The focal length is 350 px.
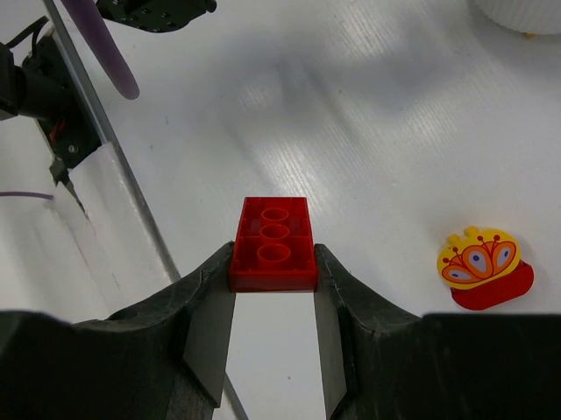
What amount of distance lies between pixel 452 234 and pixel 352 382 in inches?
11.34

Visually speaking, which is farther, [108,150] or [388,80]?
[108,150]

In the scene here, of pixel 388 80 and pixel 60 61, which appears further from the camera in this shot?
pixel 60 61

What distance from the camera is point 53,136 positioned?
501mm

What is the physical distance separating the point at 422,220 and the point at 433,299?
75mm

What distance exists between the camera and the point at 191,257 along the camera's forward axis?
42.6cm

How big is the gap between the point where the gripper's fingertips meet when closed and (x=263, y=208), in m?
0.025

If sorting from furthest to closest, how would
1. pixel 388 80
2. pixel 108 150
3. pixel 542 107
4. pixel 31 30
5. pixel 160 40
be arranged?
1. pixel 31 30
2. pixel 108 150
3. pixel 160 40
4. pixel 388 80
5. pixel 542 107

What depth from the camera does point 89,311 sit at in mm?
512

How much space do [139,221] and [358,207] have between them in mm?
286

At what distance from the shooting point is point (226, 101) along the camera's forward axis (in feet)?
1.318

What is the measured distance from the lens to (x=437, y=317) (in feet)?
0.112

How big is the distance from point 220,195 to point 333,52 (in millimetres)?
201

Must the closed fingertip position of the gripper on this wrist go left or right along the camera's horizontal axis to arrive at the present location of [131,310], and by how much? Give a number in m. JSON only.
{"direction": "left", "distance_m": 0.031}

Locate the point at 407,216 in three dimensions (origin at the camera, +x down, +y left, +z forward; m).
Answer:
(0.008, -0.114, 0.329)

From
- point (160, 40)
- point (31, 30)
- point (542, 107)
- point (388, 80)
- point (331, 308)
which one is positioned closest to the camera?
point (331, 308)

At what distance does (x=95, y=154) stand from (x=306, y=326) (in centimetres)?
36.6

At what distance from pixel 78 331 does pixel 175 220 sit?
40.9cm

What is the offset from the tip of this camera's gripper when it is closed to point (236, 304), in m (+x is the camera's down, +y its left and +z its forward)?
(0.094, 0.055, 0.254)

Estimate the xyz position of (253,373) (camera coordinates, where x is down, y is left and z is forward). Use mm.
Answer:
(191, 39, 397)

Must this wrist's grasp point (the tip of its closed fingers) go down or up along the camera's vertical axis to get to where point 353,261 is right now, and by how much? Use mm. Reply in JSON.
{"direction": "down", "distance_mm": 35}

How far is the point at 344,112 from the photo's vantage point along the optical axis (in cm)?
34.9

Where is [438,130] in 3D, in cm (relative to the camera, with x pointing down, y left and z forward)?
(-7.1, -13.9, 31.6)

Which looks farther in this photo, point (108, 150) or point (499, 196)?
point (108, 150)

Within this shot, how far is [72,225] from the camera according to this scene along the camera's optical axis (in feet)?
1.691

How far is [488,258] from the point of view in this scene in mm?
275

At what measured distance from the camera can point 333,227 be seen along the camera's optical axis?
0.356 meters
